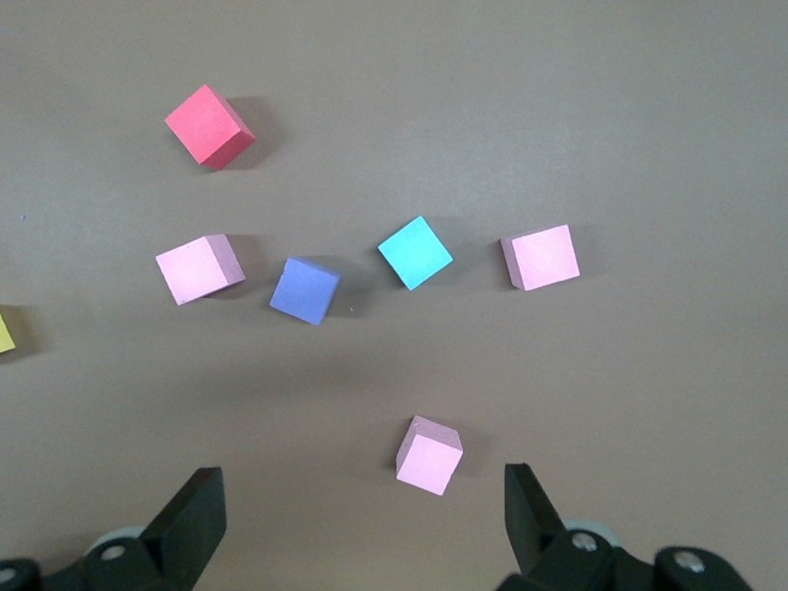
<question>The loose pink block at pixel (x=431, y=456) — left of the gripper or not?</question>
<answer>No</answer>
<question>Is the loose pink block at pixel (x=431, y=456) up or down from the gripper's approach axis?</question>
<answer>Down</answer>
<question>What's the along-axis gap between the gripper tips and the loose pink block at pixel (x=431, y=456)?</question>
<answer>Approx. 14.6 in</answer>
